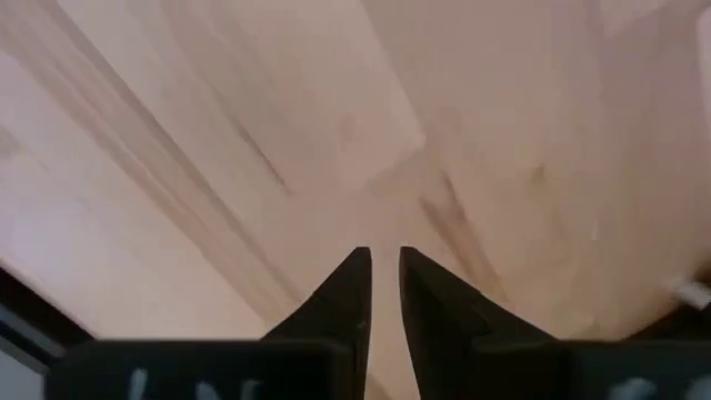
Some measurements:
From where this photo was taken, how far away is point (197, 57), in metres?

0.132 metres

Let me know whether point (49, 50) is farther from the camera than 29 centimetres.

no

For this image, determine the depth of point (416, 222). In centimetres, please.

17.4 centimetres

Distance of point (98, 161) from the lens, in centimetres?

13.9 centimetres

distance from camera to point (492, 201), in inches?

7.0 inches

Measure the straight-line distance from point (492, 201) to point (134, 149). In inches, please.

6.3 inches

